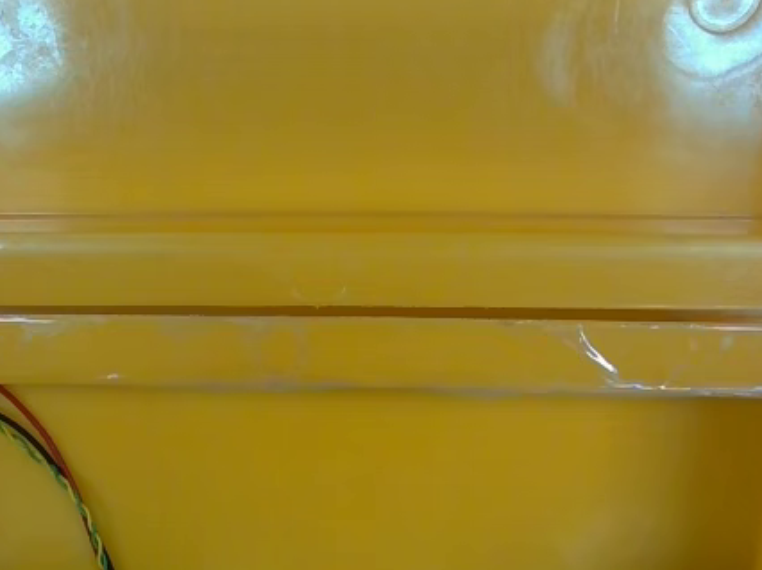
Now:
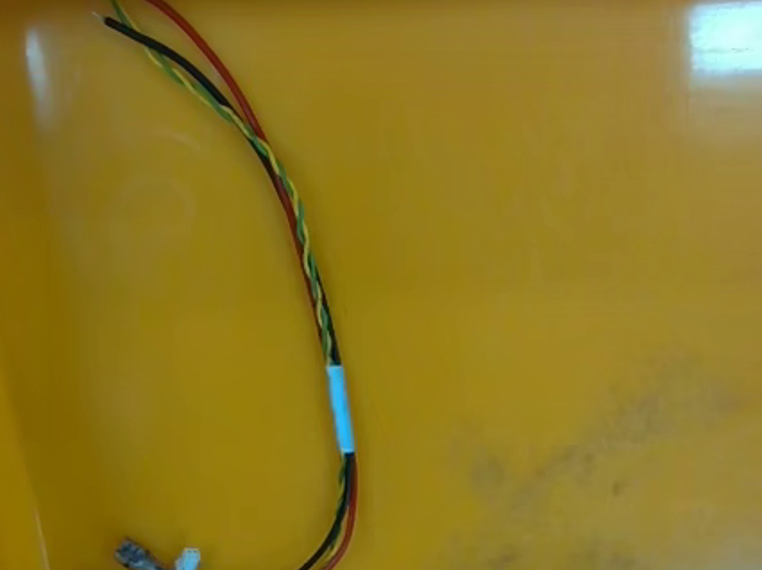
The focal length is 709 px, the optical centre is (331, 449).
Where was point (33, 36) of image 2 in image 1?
out of view
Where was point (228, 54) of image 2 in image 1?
[39, 418]
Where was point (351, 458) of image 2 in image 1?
out of view
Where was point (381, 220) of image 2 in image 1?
[158, 533]
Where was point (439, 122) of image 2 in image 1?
[198, 471]
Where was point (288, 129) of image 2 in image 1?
[86, 469]
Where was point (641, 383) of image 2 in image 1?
out of view
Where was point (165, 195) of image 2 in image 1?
out of view
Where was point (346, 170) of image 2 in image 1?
[129, 499]
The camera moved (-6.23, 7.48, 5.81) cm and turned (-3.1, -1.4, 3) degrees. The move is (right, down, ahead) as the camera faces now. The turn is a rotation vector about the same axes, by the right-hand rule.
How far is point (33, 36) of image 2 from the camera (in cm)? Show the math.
In image 1: out of view, so can't triangulate
Depth by eye ≈ 16.2 cm
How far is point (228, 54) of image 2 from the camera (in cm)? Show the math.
In image 1: (39, 418)
Lens distortion: small
Corrected for the turn = (39, 418) rotated by (3.1, 1.4, -3) degrees = (56, 395)
Shift in y = 395 - 54 = 341 px
Pixels from centre = 395 - 449 = -54 px
Depth = (focal length × move down - pixels from centre × move ahead) / shift = (709 × 7.48 - (-54) × 5.81) / 341 = (5303.32 - (-313.74)) / 341 = 5617.06 / 341 = 16.5 cm
